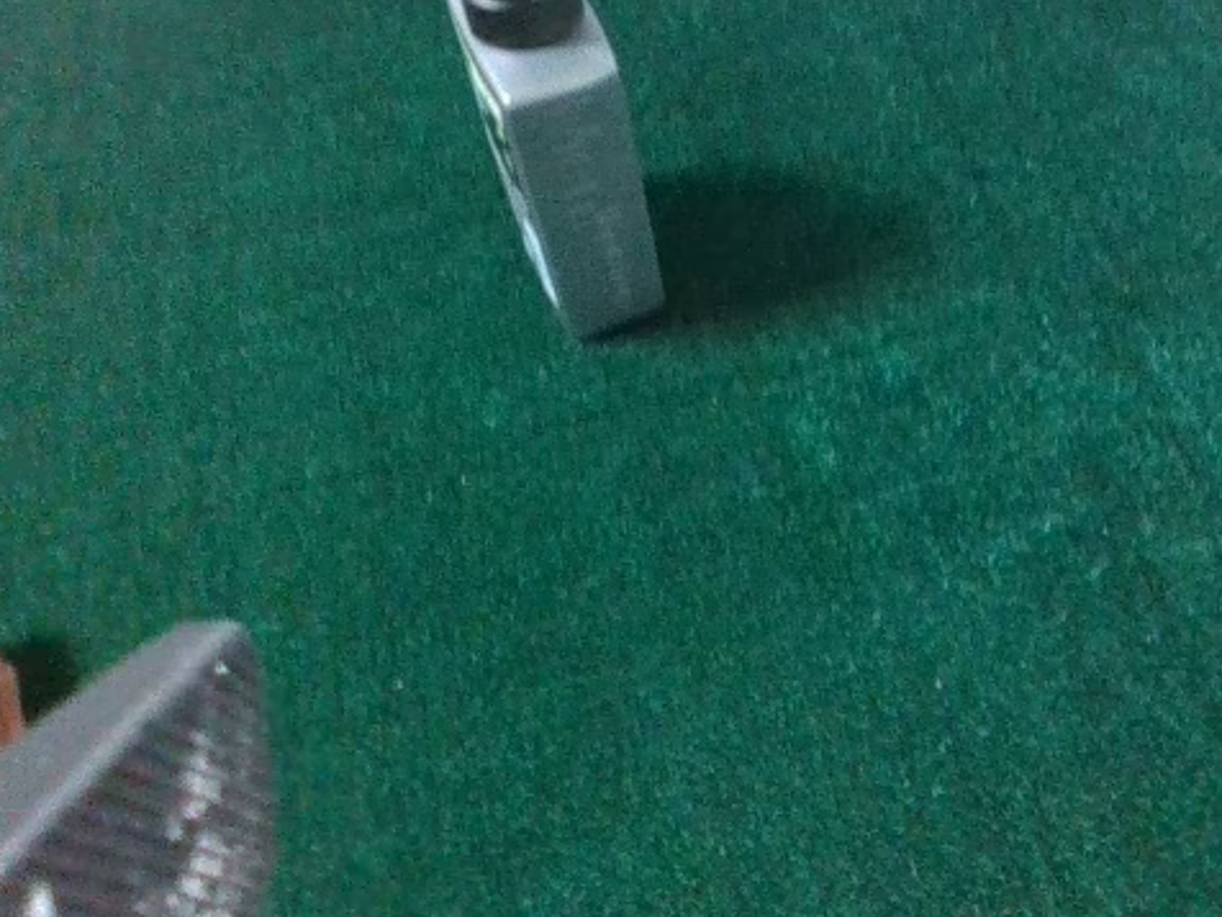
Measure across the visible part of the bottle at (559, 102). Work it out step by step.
Actual span ≈ 4.0 cm
Opposite edges: (483, 113), (626, 94)
Span in the image = √((626 − 483)² + (113 − 94)²) = 144 px
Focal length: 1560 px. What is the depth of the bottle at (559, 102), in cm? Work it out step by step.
Depth = focal length × actual span / span in the image = 1560 × 4.0 / 144 = 43.3 cm
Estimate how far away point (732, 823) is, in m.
0.39
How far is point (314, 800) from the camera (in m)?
0.11
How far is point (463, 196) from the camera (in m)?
0.54
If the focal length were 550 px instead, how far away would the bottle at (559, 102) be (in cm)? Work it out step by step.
Depth = focal length × actual span / span in the image = 550 × 4.0 / 144 = 15.3 cm
